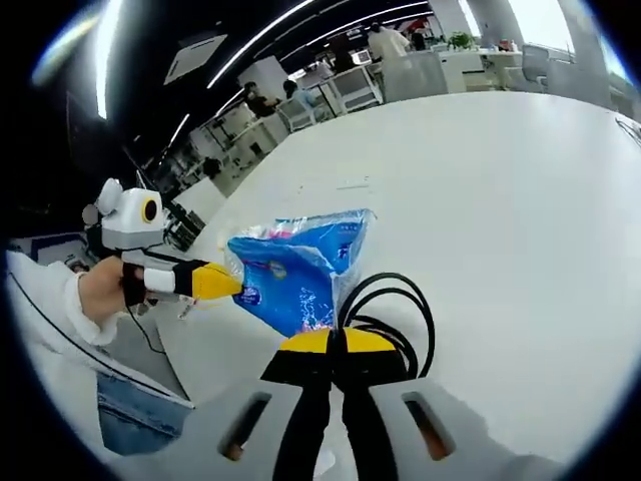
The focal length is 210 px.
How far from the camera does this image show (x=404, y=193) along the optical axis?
36.0 centimetres

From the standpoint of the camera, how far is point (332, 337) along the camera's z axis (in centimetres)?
10.2

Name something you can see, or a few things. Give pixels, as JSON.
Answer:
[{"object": "looped black cable", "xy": [396, 319]}]

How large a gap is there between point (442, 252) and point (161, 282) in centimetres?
31.6

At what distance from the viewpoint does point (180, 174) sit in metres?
4.509

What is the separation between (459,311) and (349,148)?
542mm

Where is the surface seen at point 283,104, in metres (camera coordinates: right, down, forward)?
(-0.714, -1.874, 2.627)

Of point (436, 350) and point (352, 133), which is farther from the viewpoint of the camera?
point (352, 133)

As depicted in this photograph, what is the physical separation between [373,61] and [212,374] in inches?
143.90

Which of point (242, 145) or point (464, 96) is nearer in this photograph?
point (464, 96)

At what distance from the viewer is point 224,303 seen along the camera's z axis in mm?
387

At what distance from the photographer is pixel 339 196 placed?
1.471ft

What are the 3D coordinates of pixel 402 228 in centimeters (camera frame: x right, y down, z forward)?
(10.5, -0.6, 31.0)

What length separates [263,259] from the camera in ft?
0.567

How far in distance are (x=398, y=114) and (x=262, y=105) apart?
3.304 meters

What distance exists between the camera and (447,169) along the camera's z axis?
349 millimetres

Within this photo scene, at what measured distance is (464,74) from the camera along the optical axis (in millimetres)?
3088

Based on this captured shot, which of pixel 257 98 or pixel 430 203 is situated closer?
pixel 430 203
